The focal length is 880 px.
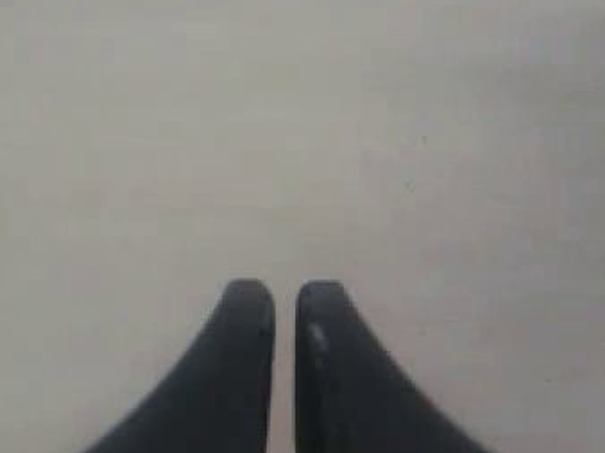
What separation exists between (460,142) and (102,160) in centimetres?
19.1

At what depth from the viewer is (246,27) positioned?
0.575m

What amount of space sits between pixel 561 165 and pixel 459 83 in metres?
0.092

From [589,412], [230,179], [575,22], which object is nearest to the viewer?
[589,412]

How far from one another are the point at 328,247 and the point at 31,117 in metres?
0.198

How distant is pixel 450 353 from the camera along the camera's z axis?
358mm

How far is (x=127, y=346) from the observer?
0.362 m

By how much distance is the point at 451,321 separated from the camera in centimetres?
37.2

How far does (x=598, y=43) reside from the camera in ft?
1.827

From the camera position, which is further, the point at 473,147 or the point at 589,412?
the point at 473,147

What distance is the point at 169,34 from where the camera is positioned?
1.867ft

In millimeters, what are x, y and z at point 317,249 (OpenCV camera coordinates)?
(7, 11, 406)

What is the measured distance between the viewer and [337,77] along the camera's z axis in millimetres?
526

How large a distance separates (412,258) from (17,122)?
238 millimetres

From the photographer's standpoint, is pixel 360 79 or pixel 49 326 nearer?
pixel 49 326

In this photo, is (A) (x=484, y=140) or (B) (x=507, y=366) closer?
(B) (x=507, y=366)

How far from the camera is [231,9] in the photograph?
597 millimetres

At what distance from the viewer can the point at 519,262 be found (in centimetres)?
40.0

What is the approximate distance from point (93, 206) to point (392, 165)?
152mm

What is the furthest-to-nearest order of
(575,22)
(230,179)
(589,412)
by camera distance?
(575,22) → (230,179) → (589,412)

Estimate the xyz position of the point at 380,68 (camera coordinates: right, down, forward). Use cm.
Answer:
(4.8, -9.6, 53.3)

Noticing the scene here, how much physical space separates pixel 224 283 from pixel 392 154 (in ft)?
0.419

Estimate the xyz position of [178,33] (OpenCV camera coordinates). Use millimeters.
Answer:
(-82, -127, 571)
